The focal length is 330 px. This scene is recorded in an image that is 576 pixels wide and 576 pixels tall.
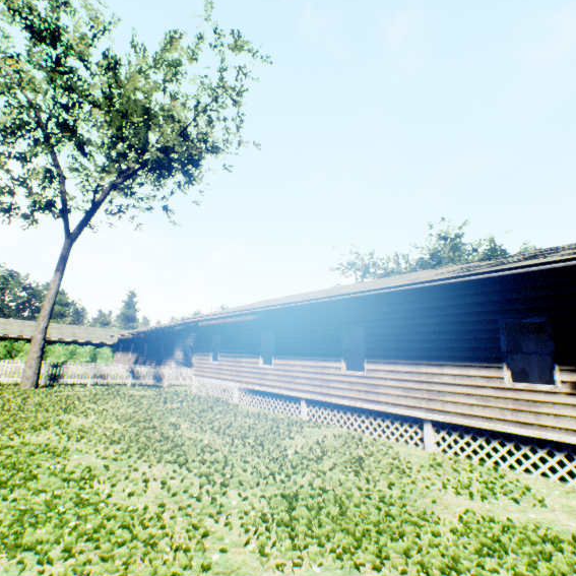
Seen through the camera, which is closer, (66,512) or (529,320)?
(66,512)

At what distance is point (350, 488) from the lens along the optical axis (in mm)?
6002

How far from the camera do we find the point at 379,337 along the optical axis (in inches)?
426

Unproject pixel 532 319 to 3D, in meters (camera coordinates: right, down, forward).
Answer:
(5.69, 0.74, 7.80)

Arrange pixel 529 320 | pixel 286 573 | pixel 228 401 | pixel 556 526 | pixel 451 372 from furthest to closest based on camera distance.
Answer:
pixel 228 401 > pixel 451 372 > pixel 529 320 > pixel 556 526 > pixel 286 573

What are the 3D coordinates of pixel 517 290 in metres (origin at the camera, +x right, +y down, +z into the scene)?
(5.59, 0.06, 8.14)

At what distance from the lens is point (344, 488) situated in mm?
5970

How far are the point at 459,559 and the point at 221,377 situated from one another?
1516cm

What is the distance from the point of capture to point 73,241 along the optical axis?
1923 cm

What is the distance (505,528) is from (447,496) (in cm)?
127

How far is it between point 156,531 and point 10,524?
5.84ft

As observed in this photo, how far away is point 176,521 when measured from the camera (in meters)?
4.42

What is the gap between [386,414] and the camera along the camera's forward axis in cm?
1027

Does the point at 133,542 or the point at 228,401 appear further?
the point at 228,401

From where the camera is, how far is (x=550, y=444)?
23.9 ft

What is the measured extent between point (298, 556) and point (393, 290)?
22.6ft

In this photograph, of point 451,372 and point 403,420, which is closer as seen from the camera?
point 451,372

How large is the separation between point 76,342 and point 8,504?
4751 centimetres

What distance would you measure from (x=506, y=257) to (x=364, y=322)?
18.7 feet

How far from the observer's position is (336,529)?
175 inches

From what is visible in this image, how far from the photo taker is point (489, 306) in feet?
28.1

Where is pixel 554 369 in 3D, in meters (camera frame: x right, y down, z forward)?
(5.84, 1.79, 7.41)

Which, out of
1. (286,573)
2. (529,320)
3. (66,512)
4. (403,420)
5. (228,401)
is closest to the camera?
(286,573)
